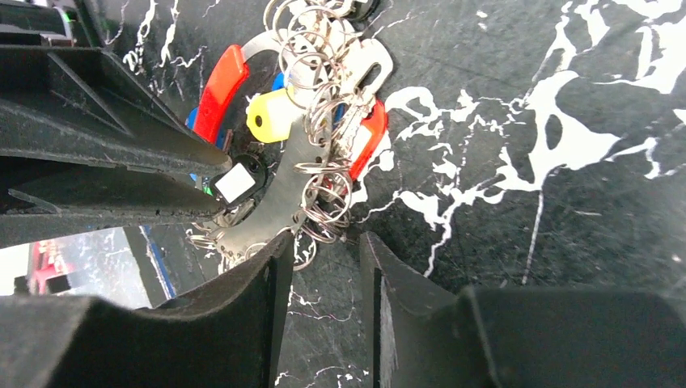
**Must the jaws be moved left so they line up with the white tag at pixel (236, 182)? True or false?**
True.

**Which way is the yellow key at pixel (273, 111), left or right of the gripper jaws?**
Left.

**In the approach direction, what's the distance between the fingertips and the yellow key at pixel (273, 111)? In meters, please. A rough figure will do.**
0.05 m.

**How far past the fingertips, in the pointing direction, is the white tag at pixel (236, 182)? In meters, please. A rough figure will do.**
0.05 m.

